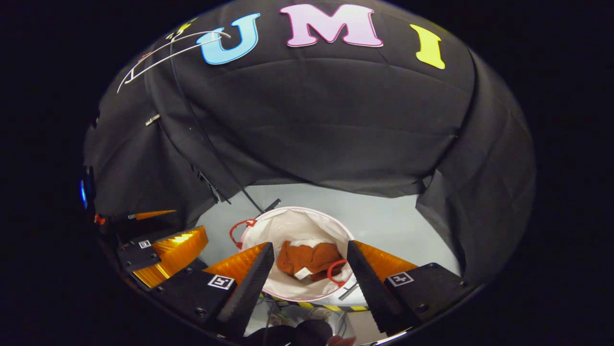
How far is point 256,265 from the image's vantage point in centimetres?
9.7

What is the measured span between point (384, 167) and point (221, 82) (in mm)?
1024

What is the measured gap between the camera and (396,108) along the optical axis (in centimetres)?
51.7

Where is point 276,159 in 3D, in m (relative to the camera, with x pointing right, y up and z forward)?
(-0.189, 0.117, 0.884)

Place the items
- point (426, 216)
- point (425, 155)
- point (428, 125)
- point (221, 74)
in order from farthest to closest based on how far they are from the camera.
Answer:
1. point (426, 216)
2. point (425, 155)
3. point (428, 125)
4. point (221, 74)

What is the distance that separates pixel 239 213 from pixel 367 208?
1041mm

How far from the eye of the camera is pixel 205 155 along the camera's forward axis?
86.4cm

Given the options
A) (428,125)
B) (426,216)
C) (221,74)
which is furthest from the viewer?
(426,216)

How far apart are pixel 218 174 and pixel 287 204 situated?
0.581 m

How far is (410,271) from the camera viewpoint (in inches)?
2.56

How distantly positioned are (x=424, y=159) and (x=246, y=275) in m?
1.038

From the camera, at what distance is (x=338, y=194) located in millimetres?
1133

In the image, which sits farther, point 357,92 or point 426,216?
point 426,216

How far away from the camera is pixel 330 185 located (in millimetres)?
1060

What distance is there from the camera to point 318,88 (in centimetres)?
49.9

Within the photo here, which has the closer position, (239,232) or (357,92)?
(357,92)

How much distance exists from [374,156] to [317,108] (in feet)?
1.431

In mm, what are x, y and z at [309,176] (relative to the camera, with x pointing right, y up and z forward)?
(4, 6, 1008)

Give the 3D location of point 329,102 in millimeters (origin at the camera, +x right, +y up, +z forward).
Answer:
(85, 340, 546)

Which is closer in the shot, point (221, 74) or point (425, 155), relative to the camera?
point (221, 74)

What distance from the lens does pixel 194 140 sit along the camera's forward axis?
0.767 meters

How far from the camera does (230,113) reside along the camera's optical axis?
24.16 inches

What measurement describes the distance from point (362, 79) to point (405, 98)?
205mm
